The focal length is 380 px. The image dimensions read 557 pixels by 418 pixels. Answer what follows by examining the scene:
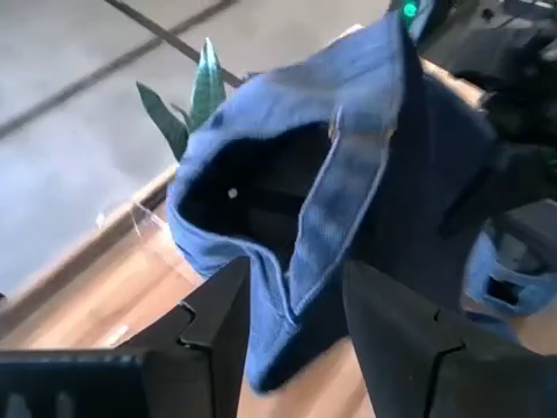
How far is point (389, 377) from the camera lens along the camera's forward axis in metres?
0.077

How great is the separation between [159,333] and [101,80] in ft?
7.034

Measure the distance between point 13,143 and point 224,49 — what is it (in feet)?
3.833

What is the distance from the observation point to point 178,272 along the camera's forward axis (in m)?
0.545

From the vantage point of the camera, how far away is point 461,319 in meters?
0.070

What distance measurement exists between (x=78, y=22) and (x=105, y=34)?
0.188 metres

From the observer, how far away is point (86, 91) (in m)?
1.846

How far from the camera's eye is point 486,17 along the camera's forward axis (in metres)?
2.208

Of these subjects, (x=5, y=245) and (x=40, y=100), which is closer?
(x=5, y=245)

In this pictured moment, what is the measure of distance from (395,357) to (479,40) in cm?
25.8

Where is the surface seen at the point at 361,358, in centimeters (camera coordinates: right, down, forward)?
(2.0, 3.6, 9.1)

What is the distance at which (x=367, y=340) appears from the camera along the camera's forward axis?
8.8 centimetres

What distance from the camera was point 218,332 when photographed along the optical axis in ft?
0.208

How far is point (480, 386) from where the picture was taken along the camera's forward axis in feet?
0.166

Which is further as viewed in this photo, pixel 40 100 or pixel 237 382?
pixel 40 100

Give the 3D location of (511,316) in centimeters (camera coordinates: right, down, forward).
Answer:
(33.4, 15.4, 54.1)

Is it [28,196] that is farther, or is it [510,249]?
[28,196]

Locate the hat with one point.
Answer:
[361, 152]
